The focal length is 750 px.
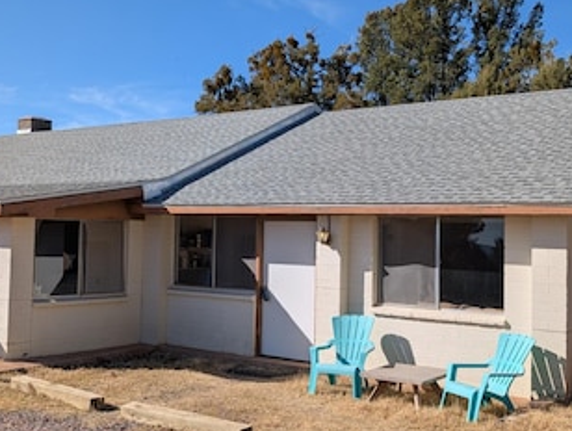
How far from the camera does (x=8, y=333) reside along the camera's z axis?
445 inches

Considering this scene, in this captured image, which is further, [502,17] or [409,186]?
[502,17]

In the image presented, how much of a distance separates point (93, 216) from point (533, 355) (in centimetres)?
697

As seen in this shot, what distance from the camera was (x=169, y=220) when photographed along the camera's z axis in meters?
13.1

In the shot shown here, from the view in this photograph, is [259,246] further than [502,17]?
No

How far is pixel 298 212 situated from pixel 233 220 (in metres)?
2.13

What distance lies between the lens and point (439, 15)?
31.3m

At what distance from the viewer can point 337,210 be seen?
10.6 metres

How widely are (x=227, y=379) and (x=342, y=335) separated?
5.73 ft

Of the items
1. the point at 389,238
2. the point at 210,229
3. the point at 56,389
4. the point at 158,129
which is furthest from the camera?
the point at 158,129

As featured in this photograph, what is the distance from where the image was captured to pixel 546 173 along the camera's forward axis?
9.91 metres

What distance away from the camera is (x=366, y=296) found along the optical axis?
11016 millimetres

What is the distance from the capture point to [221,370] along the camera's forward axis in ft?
37.2

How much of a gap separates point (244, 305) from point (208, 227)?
1576 mm

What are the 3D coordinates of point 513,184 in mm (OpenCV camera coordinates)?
(2875, -396, 9721)

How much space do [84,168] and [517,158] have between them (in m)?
9.31

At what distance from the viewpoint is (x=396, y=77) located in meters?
31.8

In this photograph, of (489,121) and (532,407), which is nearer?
(532,407)

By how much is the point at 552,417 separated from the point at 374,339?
2751 mm

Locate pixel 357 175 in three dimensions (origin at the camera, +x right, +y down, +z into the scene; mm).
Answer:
(1101, -628, 11768)

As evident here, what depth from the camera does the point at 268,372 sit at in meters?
11.3

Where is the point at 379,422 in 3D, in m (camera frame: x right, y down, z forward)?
(1.03, 2.30, 8.54)

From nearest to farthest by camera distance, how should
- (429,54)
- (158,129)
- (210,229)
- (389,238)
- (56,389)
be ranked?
1. (56,389)
2. (389,238)
3. (210,229)
4. (158,129)
5. (429,54)
